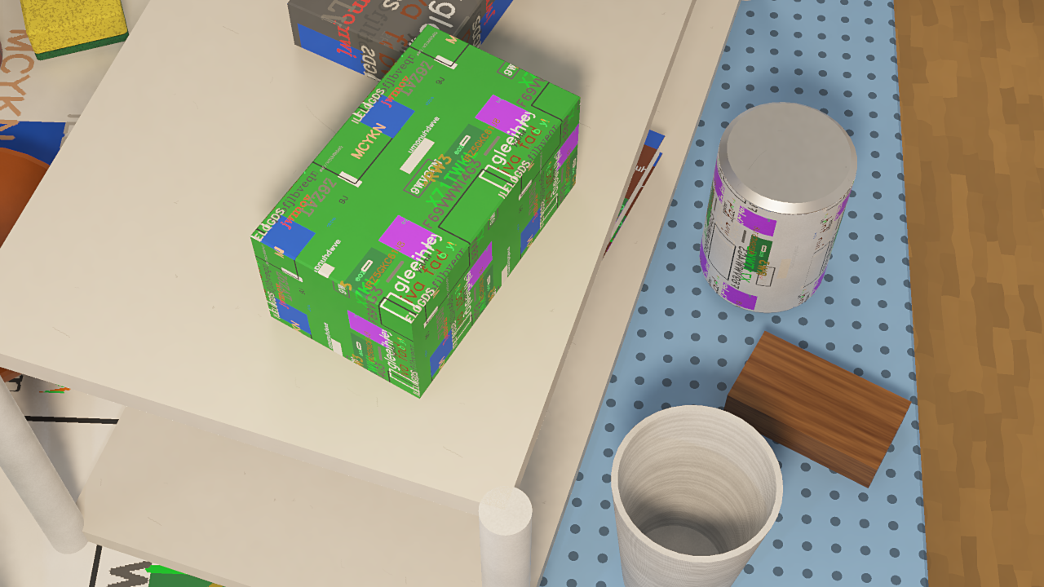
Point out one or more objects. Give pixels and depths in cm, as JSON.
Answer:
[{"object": "can", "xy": [776, 205], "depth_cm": 82.0}, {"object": "cup", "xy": [692, 497], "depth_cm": 81.3}]

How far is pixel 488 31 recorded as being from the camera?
2.420ft

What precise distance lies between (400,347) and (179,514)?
0.897 feet

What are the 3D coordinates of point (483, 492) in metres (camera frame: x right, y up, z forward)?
(-0.015, -0.078, 0.619)

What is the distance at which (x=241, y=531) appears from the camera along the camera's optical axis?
0.824m

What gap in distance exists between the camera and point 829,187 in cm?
82.4

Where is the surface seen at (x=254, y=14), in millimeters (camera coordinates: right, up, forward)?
(-127, 133, 747)

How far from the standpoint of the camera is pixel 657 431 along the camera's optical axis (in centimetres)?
75.8

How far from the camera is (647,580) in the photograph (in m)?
0.764

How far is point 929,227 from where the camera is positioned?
1942 mm

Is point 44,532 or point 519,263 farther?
point 44,532

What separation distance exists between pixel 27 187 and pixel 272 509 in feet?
0.821

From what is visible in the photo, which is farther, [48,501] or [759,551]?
[759,551]

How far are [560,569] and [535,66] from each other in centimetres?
27.0

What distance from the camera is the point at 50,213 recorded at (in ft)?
2.254

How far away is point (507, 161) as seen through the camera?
62.5 centimetres

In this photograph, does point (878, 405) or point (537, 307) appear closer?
point (537, 307)

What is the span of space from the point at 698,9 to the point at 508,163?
0.426m
